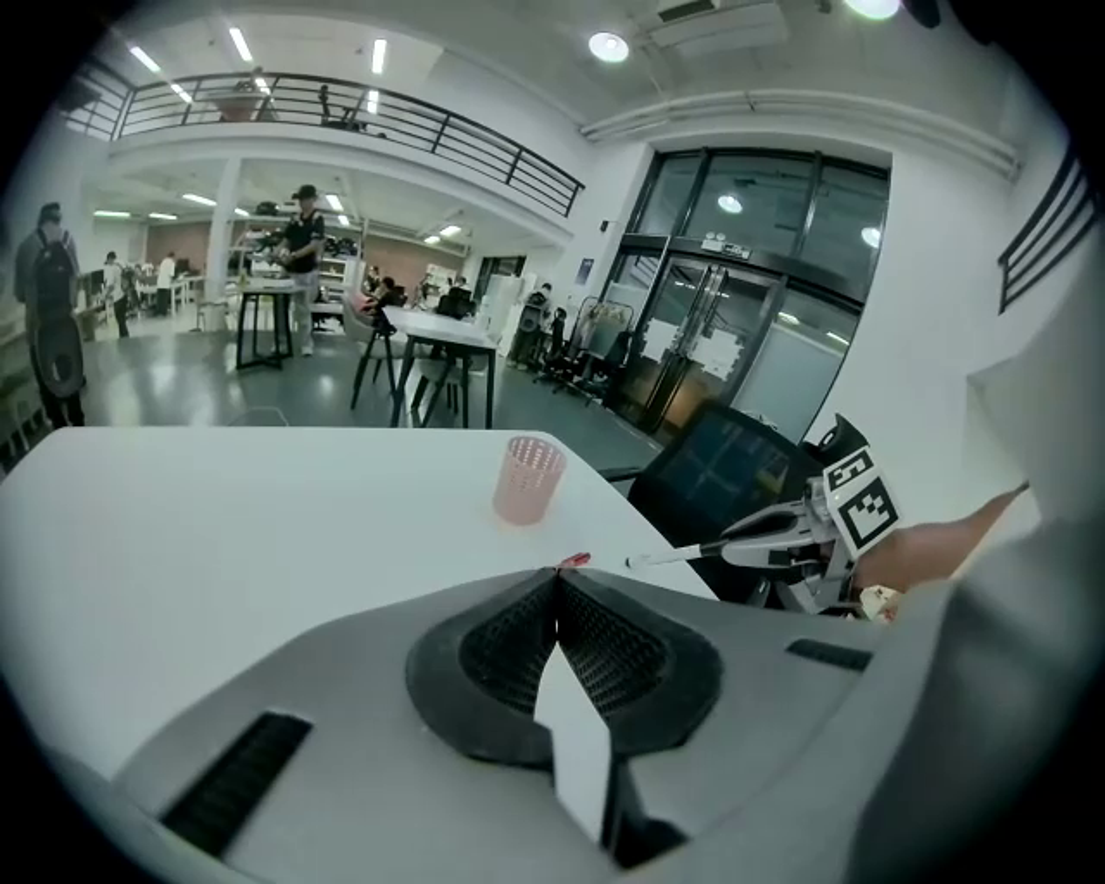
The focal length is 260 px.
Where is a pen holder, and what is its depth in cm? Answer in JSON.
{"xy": [536, 489], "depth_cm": 34.9}
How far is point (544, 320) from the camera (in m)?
3.967
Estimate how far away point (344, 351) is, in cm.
256.3
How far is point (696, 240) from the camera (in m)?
2.738
